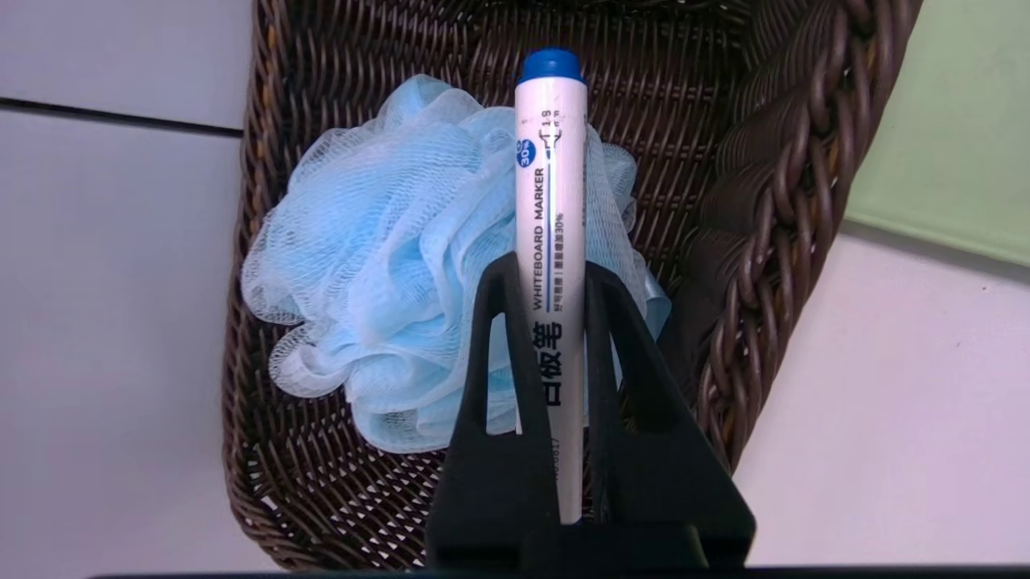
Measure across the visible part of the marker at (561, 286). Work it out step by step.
Physical size ≈ 1.5 cm
Endpoints: (522, 286), (584, 286)
Size in the image = 584 - 522 = 62 px
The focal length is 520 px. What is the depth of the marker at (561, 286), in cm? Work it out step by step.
Depth = focal length * physical size / size in the image = 520 * 1.5 / 62 = 12.6 cm
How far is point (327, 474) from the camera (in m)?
0.258
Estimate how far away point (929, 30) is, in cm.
17.7
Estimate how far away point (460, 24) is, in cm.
24.2
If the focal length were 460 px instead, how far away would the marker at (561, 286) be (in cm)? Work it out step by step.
Depth = focal length * physical size / size in the image = 460 * 1.5 / 62 = 11.1 cm
